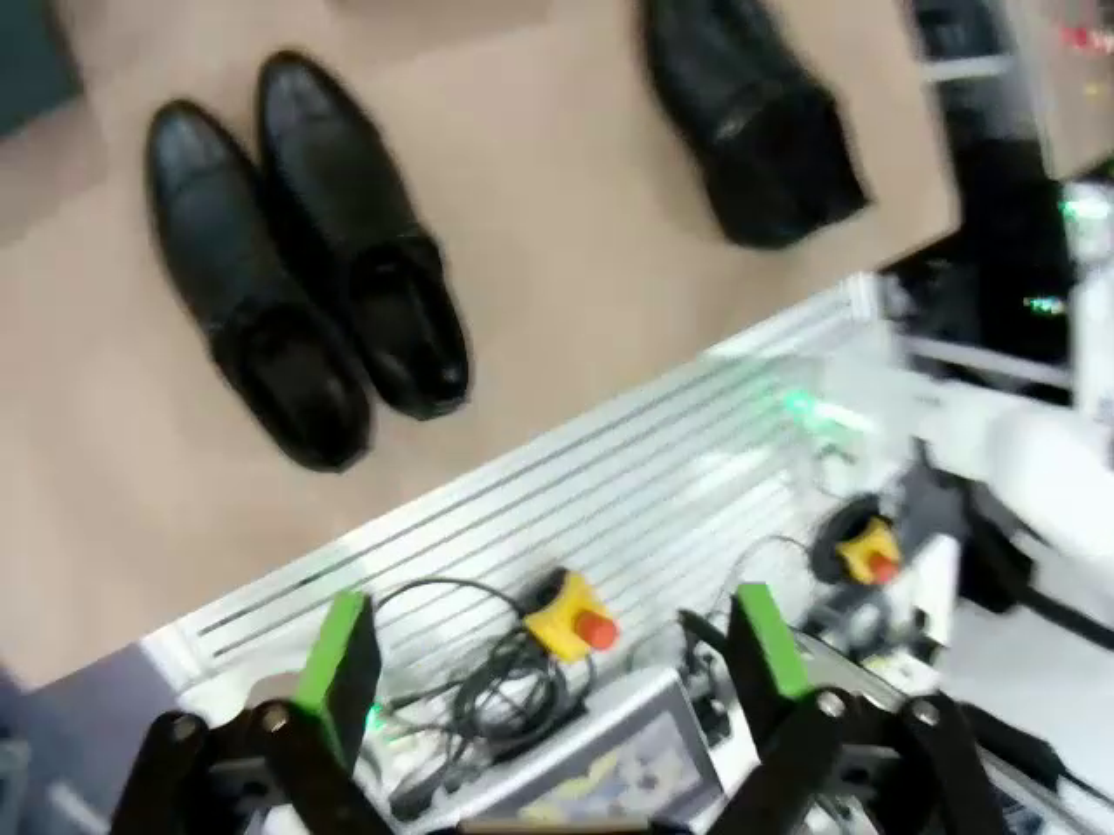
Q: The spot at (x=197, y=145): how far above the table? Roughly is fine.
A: 42 millimetres.
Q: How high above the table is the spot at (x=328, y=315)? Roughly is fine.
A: 88 millimetres.
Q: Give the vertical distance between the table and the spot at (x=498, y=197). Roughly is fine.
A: 0 millimetres.
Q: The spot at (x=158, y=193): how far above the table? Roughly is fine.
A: 35 millimetres.
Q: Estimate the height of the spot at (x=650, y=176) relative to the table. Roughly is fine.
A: 0 millimetres.
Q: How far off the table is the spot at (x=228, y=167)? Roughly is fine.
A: 47 millimetres.
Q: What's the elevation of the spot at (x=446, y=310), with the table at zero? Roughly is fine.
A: 79 millimetres.
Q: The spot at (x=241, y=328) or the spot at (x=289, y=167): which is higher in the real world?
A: The spot at (x=241, y=328).
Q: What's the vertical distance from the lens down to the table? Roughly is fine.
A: 458 millimetres.
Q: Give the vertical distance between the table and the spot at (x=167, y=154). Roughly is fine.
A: 39 millimetres.
